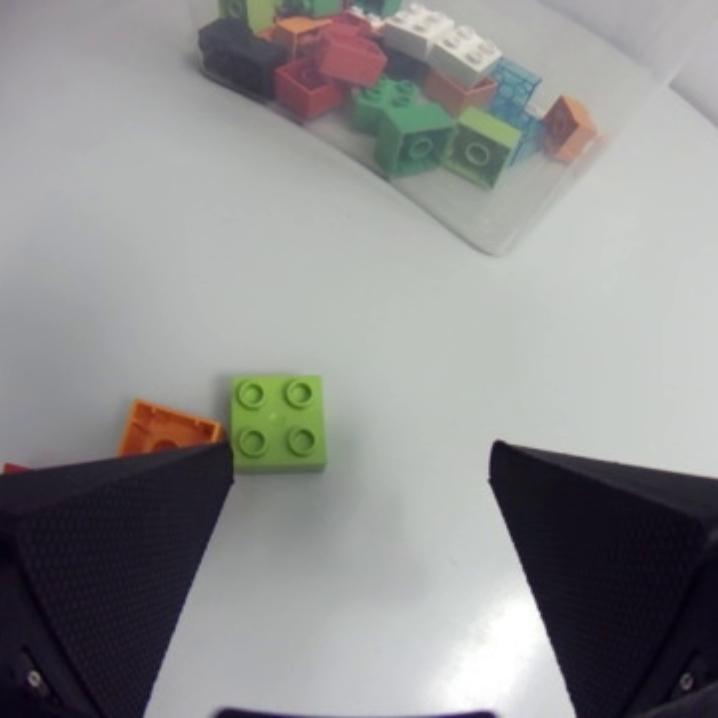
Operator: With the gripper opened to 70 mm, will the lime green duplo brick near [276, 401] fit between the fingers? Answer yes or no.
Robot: yes
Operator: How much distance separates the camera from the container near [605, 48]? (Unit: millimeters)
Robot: Close to 99 mm.
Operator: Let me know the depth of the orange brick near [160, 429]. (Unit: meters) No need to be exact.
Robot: I'd say 0.14 m.
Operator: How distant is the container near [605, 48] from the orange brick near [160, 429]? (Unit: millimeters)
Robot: Best guess: 185 mm.
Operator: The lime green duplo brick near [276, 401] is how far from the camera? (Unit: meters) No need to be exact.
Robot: Its depth is about 0.15 m.
